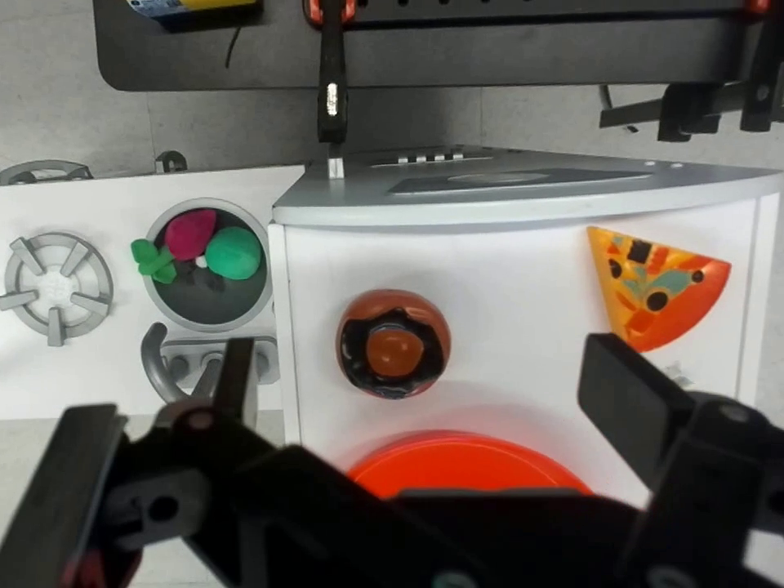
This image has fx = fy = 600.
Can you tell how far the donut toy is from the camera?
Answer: 30.8 cm
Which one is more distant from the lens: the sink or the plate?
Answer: the sink
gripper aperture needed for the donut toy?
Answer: 5.8 cm
